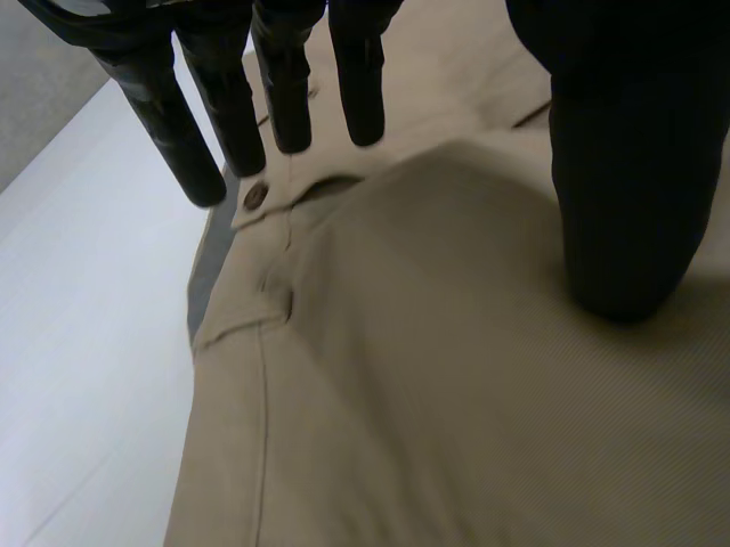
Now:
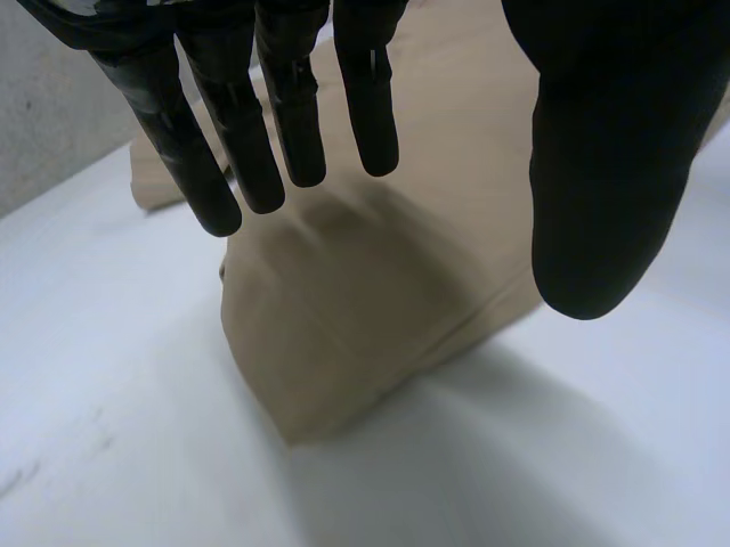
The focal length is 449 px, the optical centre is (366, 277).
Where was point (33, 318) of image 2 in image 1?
[178, 207]
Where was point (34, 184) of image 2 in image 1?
[91, 76]
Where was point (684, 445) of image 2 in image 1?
out of view
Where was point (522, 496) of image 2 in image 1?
out of view
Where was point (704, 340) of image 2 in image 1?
out of view
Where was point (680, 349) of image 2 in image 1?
out of view
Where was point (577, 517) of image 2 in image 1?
out of view
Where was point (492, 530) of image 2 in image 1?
out of view
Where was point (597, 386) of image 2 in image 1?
out of view
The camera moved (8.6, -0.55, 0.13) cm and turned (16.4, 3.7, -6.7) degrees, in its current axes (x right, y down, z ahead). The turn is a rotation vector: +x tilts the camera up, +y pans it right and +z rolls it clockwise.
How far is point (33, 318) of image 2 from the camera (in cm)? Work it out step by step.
Same point in image 1: (178, 207)
Lens distortion: small
Corrected for the turn = (178, 207) rotated by (-16.4, -3.7, 6.7) degrees = (147, 312)
Parallax in x = 147 - 33 = 114 px
Pixels from centre = 147 - 366 = -219 px
Depth = (focal length * move right - pixels from centre * move ahead) / parallax = (449 * 8.6 - (-219) * 0.13) / 114 = (3861.4 - (-28.47)) / 114 = 3889.87 / 114 = 34.1 cm
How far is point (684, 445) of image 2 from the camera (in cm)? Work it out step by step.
Same point in image 1: out of view, so can't triangulate
Depth by eye ~ 14.6 cm
